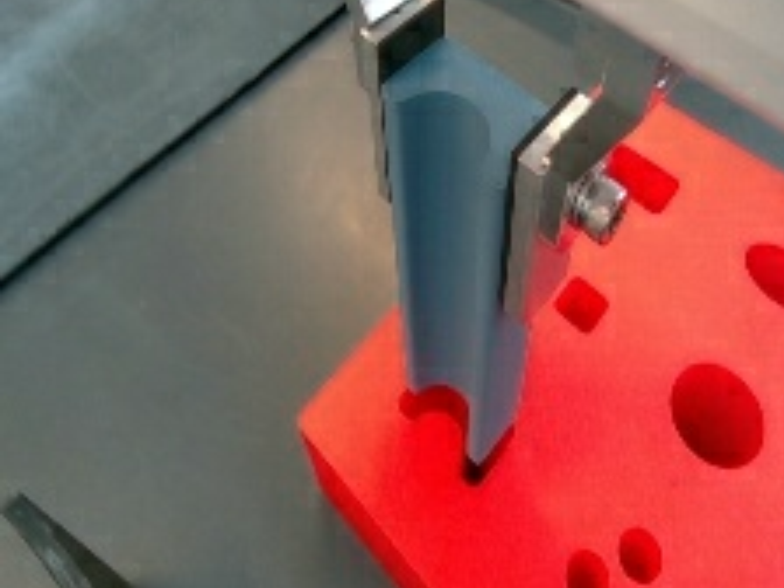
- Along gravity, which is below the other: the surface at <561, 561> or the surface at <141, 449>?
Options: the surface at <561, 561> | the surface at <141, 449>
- the surface at <141, 449>
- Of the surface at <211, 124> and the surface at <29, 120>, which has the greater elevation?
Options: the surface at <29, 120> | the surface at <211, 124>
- the surface at <29, 120>
